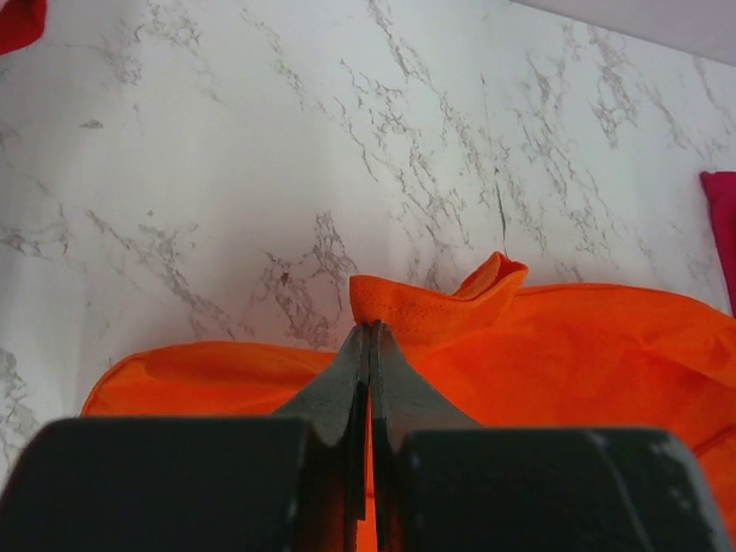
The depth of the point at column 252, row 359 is 0.251 metres.
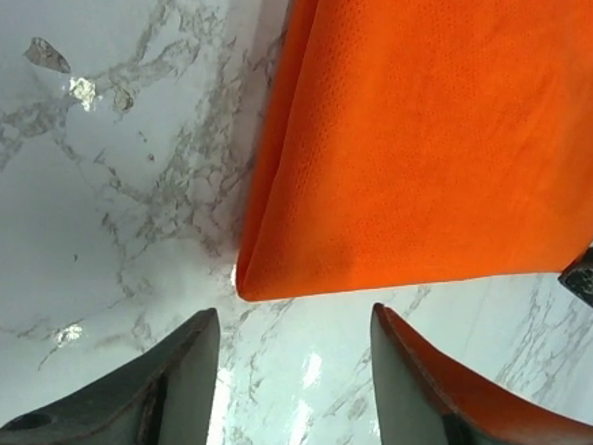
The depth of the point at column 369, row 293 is 0.215 metres.
